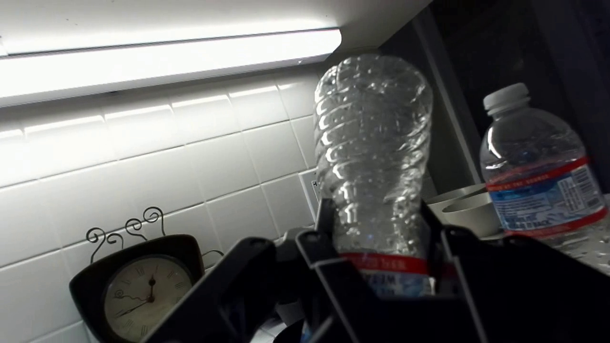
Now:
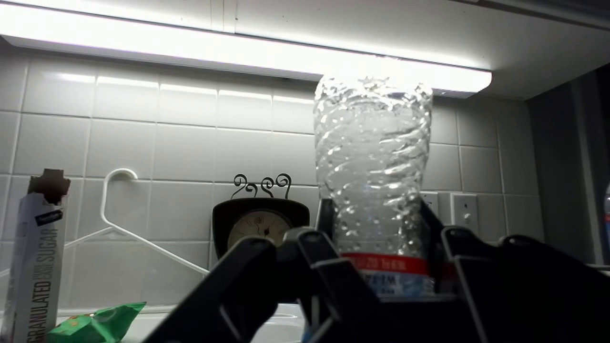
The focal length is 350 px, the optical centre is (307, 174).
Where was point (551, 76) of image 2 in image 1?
[393, 20]
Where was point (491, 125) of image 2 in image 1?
hidden
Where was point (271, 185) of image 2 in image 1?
[139, 224]
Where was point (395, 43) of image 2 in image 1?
[230, 21]
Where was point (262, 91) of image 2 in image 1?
[88, 114]
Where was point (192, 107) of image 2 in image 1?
out of view
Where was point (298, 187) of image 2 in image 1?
[174, 214]
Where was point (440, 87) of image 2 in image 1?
[296, 57]
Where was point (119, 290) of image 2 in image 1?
out of view
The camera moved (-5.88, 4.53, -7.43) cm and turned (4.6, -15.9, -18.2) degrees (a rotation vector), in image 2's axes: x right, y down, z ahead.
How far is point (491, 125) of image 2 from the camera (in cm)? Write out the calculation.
In image 1: hidden, so can't triangulate
Depth by eye: about 94.8 cm
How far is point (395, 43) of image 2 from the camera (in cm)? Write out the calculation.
In image 1: (230, 21)
Lens distortion: small
Corrected for the turn = (230, 21) rotated by (-4.6, 15.9, 18.2) degrees = (373, 53)
Shift in x = 373 - 395 = -22 px
Pixels from centre = 373 - 307 = 66 px
Depth = (focal length * move right - pixels from centre * move ahead) / shift = (350 * (-5.88) - 66 * (-7.43)) / (-22) = (-2058 - (-490.38)) / (-22) = -1567.62 / (-22) = 71.3 cm
